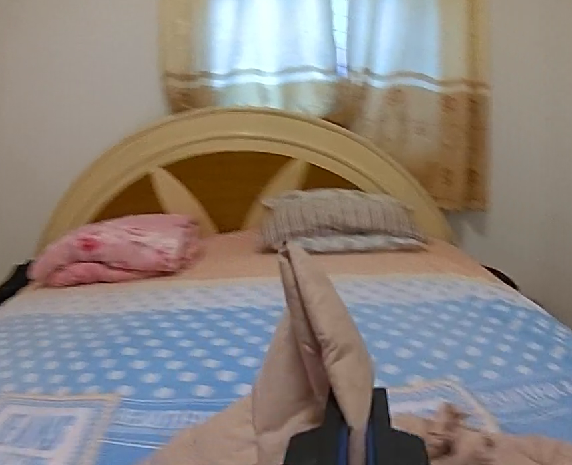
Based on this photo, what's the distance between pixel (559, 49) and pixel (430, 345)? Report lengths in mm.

My estimate is 1690 millimetres.

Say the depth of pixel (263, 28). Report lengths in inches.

Pixel (263, 28) sits about 63 inches away.

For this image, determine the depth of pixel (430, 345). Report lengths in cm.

The depth is 73 centimetres.

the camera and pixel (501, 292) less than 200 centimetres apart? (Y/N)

Y

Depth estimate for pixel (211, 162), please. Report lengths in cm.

Estimated at 165 centimetres.

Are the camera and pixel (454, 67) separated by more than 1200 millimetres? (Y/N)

Y

